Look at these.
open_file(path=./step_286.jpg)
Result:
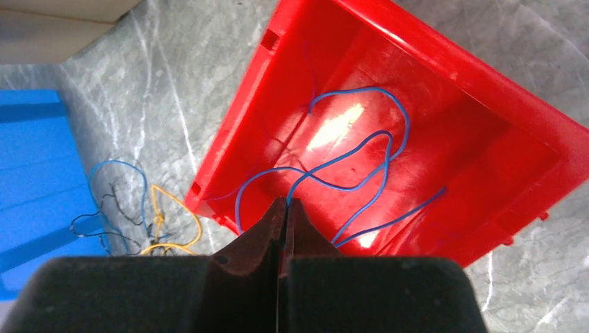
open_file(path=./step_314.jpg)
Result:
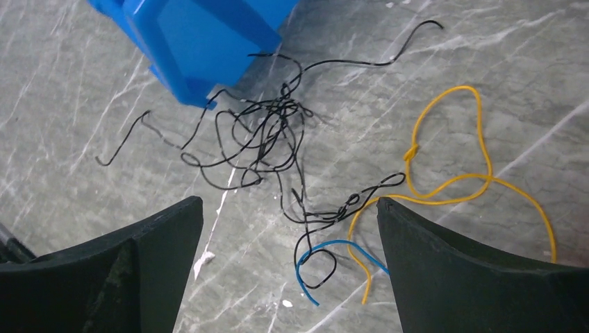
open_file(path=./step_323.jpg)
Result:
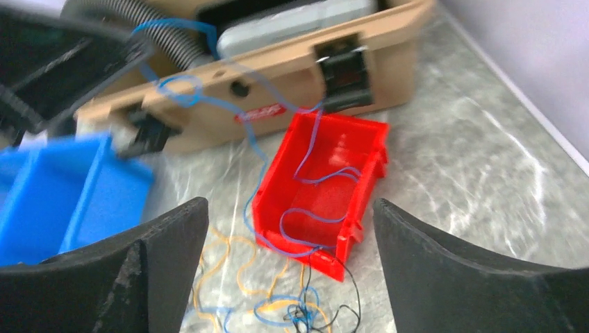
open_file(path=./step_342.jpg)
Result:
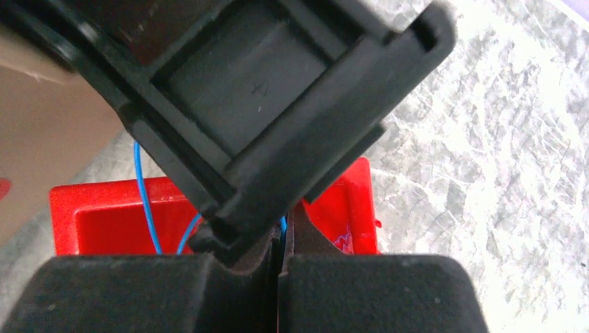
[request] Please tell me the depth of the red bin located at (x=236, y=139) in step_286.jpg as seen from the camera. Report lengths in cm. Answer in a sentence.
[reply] It's about 14.7cm away.
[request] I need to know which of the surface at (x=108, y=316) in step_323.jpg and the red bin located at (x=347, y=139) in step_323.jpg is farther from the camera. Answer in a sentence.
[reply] The red bin located at (x=347, y=139) in step_323.jpg lies farther out.
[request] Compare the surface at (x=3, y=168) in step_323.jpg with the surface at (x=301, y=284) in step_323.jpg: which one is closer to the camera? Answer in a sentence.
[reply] Pretty sure it's the surface at (x=301, y=284) in step_323.jpg.
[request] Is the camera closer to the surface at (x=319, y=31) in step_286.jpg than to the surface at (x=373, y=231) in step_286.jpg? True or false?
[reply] true
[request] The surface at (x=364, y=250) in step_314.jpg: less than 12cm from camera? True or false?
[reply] false
